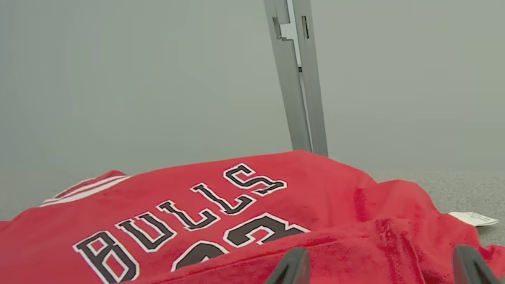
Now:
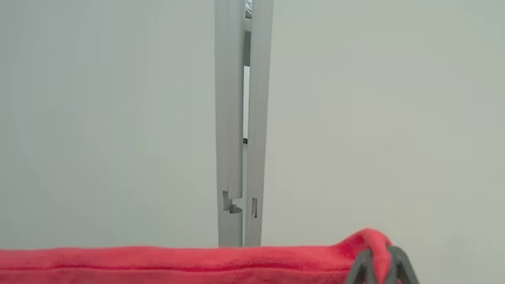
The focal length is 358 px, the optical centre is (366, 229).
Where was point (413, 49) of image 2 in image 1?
out of view
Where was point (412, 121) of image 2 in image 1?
out of view
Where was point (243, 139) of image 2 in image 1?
out of view
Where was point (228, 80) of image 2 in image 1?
out of view
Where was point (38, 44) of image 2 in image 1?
out of view
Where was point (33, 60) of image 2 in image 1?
out of view
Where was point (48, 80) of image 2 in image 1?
out of view
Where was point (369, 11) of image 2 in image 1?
out of view
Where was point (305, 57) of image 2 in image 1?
out of view
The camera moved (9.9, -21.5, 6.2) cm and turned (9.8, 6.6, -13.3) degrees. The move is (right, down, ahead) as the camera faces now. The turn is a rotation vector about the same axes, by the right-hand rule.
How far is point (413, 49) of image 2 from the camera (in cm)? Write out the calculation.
Match in image 1: out of view, so can't triangulate
Depth ≈ 47.5 cm
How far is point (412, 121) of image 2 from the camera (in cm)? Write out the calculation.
Match in image 1: out of view, so can't triangulate
Depth ≈ 51.2 cm
